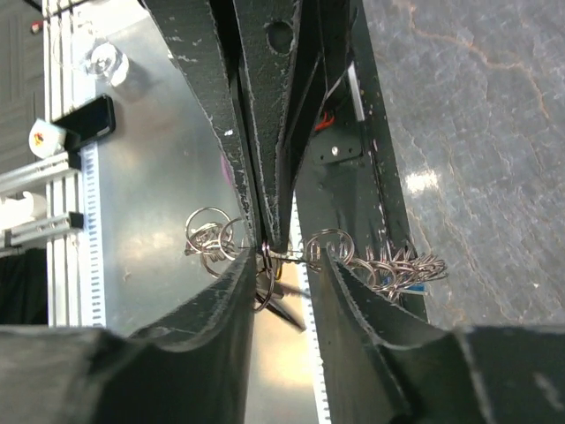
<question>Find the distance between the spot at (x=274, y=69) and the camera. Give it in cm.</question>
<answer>11.3 cm.</answer>
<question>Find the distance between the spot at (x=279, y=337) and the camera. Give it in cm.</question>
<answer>52.0 cm.</answer>
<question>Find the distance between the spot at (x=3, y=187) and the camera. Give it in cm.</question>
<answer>73.1 cm.</answer>
